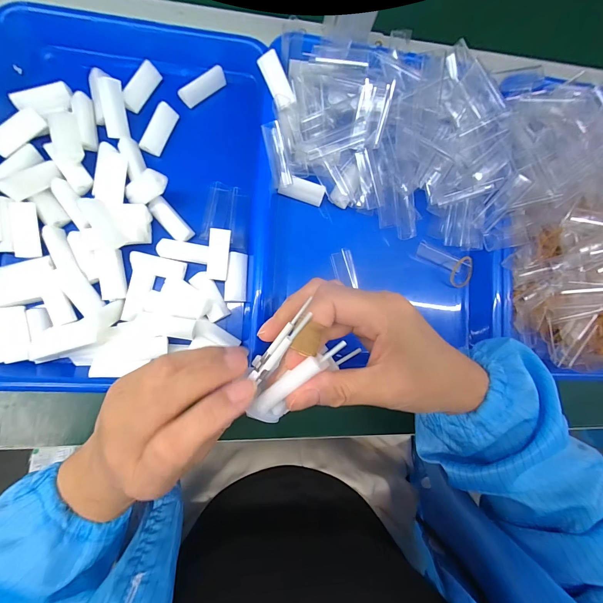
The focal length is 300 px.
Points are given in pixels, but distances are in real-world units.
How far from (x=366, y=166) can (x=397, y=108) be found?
0.05 m

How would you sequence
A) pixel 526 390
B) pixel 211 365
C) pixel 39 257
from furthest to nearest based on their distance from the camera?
pixel 39 257, pixel 526 390, pixel 211 365

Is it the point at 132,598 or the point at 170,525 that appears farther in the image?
the point at 170,525

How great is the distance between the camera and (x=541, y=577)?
0.19 metres

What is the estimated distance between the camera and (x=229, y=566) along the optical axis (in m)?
0.21

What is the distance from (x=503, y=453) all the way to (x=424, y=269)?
18.0 cm

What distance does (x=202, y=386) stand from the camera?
0.510 feet

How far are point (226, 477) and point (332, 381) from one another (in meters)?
0.24

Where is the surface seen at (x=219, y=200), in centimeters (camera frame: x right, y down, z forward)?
(-7.9, -9.7, 29.2)

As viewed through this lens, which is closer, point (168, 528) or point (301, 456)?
point (168, 528)

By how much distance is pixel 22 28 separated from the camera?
26.7 centimetres

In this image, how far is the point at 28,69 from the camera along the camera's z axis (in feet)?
0.93

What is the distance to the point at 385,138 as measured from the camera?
11.24 inches

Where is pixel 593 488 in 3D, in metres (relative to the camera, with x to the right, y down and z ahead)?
(0.199, 0.127, 0.207)

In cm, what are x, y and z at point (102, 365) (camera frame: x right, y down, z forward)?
(-16.3, 5.2, 25.0)

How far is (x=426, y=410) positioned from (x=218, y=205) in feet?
0.81

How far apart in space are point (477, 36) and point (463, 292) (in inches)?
64.95

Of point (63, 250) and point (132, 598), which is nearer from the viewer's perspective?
point (132, 598)

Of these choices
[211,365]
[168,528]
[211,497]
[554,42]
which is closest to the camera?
[211,365]

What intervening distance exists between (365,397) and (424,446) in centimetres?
13.5

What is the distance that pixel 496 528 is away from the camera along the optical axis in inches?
9.62

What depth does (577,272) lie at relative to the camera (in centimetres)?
32.1

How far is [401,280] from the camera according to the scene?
1.046 feet
